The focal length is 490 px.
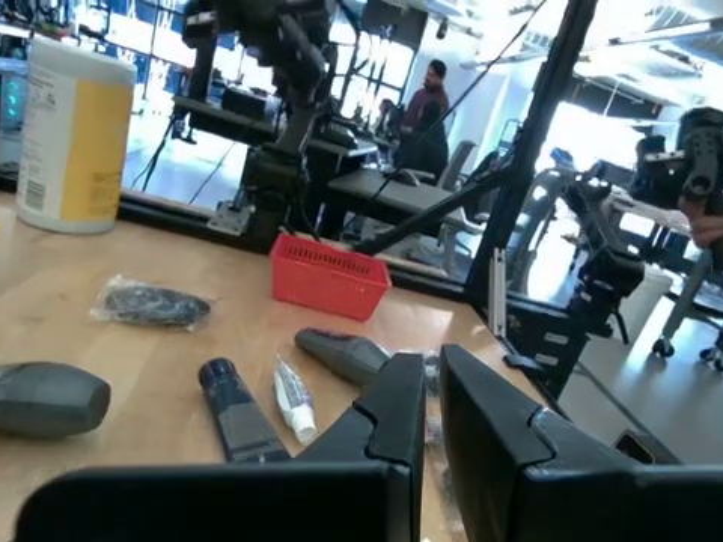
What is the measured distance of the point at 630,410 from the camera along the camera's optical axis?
269.9 centimetres

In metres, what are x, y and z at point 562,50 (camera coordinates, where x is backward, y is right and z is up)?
(-0.700, 0.295, 0.323)

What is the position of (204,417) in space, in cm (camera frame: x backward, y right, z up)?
(-37.0, -11.8, -11.0)

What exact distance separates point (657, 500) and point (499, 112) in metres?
4.96

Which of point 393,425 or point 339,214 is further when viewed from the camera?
point 339,214

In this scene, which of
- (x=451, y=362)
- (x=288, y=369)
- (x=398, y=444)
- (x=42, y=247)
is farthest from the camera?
(x=42, y=247)

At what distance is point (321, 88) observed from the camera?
2.211 ft

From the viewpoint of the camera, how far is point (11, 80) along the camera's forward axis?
4243 mm

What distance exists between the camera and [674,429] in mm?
2624

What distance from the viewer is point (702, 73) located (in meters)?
4.34

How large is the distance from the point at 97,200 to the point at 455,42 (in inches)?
182.93

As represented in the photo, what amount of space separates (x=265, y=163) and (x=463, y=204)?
0.31 metres

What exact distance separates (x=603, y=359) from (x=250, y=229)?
328.6 centimetres

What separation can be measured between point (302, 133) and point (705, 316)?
4364 millimetres

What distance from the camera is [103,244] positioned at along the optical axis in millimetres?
617

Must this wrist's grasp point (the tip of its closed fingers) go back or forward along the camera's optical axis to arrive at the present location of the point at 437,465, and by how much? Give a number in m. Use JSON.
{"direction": "forward", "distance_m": 0.281}

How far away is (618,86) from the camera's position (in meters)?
4.53

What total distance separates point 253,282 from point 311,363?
0.630ft

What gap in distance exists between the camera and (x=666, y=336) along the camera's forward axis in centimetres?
378.4

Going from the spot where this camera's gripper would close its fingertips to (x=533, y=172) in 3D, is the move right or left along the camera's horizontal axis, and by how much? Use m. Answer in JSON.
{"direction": "right", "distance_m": 0.255}

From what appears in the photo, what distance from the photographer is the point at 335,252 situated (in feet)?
2.26

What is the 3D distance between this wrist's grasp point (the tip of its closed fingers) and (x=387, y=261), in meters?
0.75

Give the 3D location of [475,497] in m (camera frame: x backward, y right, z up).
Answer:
(-0.078, 0.019, -0.037)

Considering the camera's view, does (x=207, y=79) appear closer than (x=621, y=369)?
Yes

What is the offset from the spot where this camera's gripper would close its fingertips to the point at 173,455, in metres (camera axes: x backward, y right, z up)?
(-0.217, -0.139, -0.102)

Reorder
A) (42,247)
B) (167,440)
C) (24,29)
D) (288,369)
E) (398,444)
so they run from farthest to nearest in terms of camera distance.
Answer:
1. (24,29)
2. (42,247)
3. (288,369)
4. (167,440)
5. (398,444)

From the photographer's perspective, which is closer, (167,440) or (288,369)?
(167,440)
